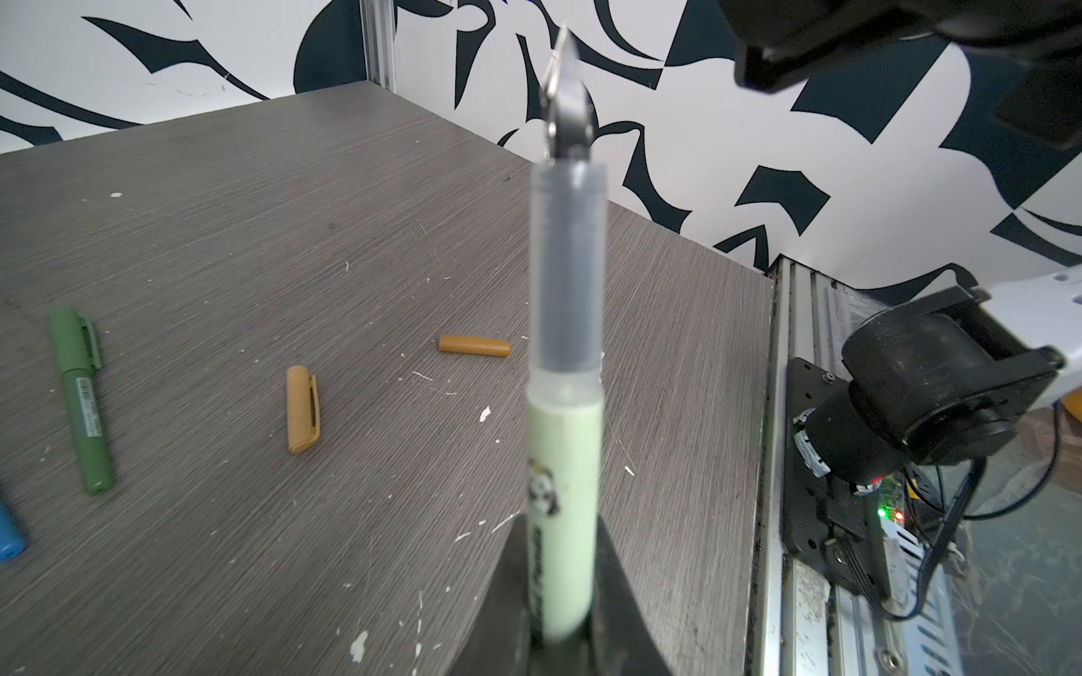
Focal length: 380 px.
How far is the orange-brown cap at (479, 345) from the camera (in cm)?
30.7
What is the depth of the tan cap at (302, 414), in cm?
25.6
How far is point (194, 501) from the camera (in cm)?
20.9
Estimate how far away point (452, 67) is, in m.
0.624
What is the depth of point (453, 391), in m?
0.290
